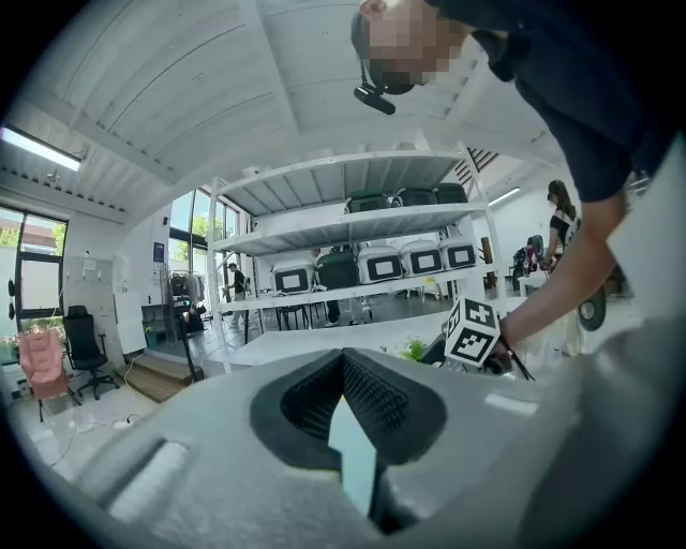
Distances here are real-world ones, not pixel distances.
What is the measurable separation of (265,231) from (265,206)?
0.629 m

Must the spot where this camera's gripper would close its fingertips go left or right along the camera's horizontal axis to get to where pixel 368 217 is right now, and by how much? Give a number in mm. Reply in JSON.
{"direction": "right", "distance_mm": 145}

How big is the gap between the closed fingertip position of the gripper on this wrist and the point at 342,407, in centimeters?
53.1

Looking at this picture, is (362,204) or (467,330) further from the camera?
(362,204)

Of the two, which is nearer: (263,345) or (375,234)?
(263,345)

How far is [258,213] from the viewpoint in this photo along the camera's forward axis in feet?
4.920

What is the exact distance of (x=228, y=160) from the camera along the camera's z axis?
5.034 ft

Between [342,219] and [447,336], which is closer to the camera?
[447,336]

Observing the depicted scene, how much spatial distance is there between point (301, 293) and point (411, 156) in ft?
3.906

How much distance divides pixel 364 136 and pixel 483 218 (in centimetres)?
515.9

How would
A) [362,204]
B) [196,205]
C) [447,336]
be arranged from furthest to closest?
[196,205] → [362,204] → [447,336]

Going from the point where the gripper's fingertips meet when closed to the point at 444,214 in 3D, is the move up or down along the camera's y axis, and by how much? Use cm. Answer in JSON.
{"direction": "up", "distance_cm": 43.0}

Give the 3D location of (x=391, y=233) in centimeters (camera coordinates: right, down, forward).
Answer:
(46.3, -34.1, 142.7)

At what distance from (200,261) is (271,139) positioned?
15.864 ft

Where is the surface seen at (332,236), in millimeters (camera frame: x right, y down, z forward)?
(-70, -275, 1294)

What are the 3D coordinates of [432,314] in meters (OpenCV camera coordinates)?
(0.866, 0.425, 1.386)

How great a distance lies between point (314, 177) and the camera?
3.610ft

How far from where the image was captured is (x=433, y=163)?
3.385ft

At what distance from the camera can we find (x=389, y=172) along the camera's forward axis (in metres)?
1.144

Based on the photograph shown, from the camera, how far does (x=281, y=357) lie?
920 mm

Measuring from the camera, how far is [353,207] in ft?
3.416

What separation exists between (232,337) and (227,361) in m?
2.603

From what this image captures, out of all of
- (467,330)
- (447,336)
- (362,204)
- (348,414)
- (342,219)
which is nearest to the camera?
(467,330)

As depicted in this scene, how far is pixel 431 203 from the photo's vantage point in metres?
1.000

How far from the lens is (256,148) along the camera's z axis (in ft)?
4.980

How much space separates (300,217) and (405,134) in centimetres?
161.6

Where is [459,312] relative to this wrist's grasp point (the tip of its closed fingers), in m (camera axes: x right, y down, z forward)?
(0.172, 0.012, 0.100)
